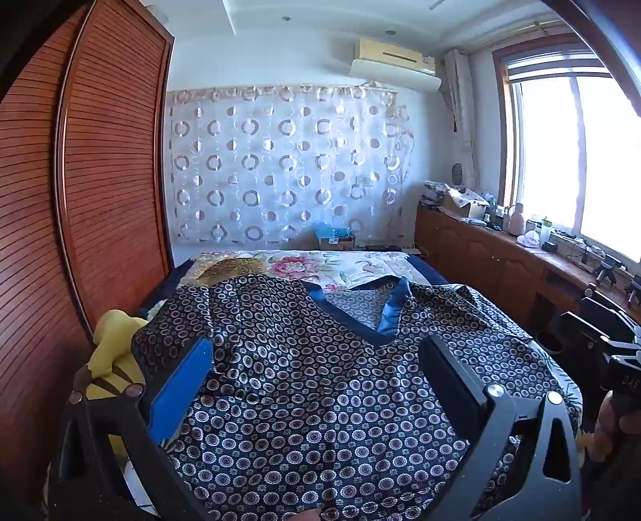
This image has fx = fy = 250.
Operator: Is the distance from the camera to pixel (113, 224) greater than the distance to pixel (284, 211)? Write 1 for yes and 0 for no.
Robot: 0
Operator: Is the distance from the camera to pixel (484, 152) greater than the distance to pixel (289, 437)? Write 1 for yes and 0 for no.
Robot: 1
Operator: Pixel (416, 82) is less than 300 centimetres from camera, true? Write 1 for yes and 0 for no.
Robot: 1
Operator: distance from camera to pixel (387, 225)? Measure in centimetres. Roughly is fine. Don't use digits.
Robot: two hundred fifteen centimetres
Operator: Report the depth value at pixel (343, 208). Measure in centimetres. Roughly is fine. Don't use digits.
Robot: two hundred seven centimetres
Operator: Estimate the real-world distance between pixel (387, 225) and pixel (343, 208). Measure in centimetres. Roughly is fine. Don't use digits.
Robot: forty-three centimetres
